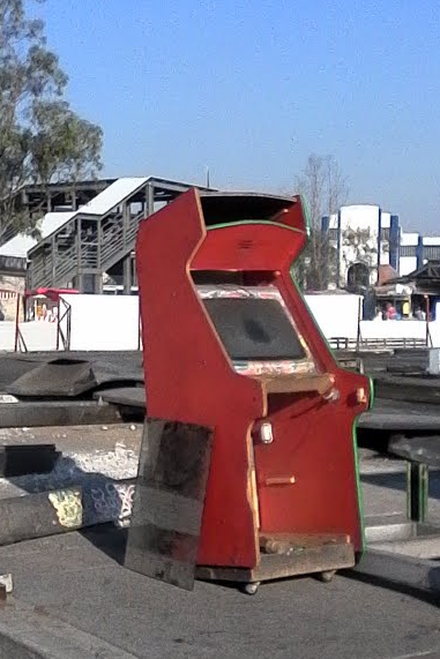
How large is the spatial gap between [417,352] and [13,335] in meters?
13.3

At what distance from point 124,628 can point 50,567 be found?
5.05 feet

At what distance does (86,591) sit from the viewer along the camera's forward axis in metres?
6.93

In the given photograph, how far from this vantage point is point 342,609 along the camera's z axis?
256 inches

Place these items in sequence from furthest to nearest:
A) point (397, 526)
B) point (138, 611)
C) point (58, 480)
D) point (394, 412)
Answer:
1. point (394, 412)
2. point (58, 480)
3. point (397, 526)
4. point (138, 611)

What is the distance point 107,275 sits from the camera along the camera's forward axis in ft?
218

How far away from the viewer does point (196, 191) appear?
680cm

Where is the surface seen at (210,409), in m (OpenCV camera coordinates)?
(-0.05, 0.43, 6.69)

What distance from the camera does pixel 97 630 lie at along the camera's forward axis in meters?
6.13

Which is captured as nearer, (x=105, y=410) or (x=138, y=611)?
(x=138, y=611)

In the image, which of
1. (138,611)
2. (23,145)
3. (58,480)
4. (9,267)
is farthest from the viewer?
(9,267)

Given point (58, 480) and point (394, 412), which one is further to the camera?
point (394, 412)

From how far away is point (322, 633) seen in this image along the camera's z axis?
608 cm

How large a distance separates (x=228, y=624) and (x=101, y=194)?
192 ft

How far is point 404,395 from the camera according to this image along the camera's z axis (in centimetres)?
1788

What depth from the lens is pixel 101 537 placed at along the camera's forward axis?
27.7 ft

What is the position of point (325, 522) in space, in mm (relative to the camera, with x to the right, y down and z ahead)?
(611, 1122, 7128)

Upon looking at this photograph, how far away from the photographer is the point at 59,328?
37279mm

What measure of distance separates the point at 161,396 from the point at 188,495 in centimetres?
63

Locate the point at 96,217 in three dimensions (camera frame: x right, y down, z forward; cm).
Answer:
(-602, -545, 6080)

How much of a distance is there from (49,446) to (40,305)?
29339 millimetres

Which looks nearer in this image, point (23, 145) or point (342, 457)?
point (342, 457)

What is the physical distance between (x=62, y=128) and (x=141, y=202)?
10.2 m
